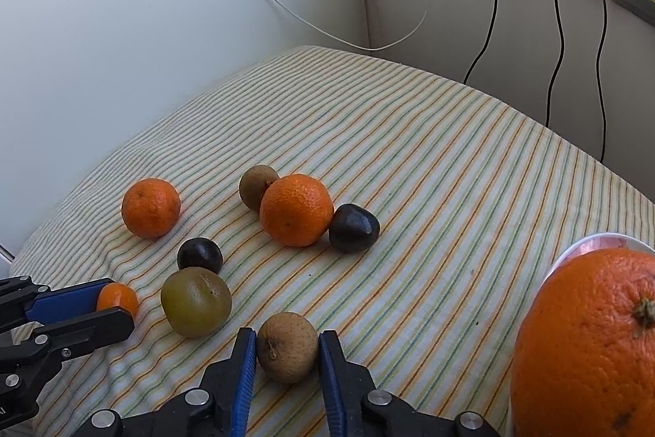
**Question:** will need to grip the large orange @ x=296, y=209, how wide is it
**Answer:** Probably around 3.5 centimetres.

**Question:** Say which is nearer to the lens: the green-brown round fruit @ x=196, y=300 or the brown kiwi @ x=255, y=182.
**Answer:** That's the green-brown round fruit.

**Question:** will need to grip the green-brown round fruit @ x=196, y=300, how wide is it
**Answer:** Approximately 3.2 centimetres.

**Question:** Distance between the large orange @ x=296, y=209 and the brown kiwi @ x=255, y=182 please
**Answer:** 3.8 centimetres or so.

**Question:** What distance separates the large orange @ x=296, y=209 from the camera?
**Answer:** I'd estimate 14.6 centimetres.

